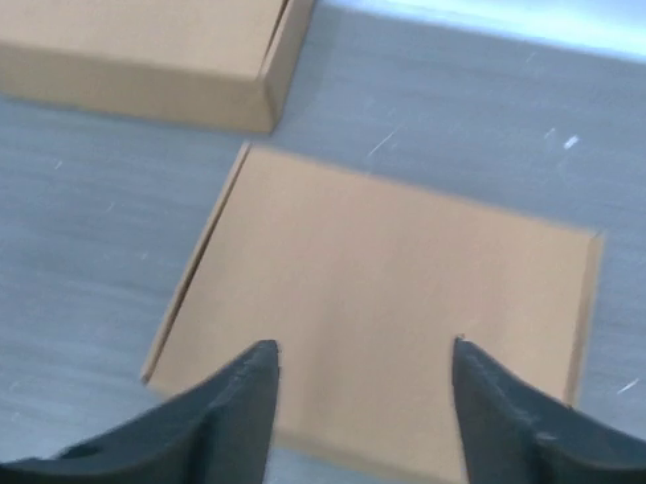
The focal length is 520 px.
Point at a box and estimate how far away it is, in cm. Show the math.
Pixel: (359, 270)
Opposite edges: (184, 276), (576, 378)
Apparent size = √((576 - 184)² + (378 - 276)²) = 405 px
Real size ≈ 25.8 cm
Depth = focal length · real size / apparent size = 520 · 25.8 / 405 = 33.1 cm
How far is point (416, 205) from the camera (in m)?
0.36
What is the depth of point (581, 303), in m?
0.34
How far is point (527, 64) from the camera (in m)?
0.48
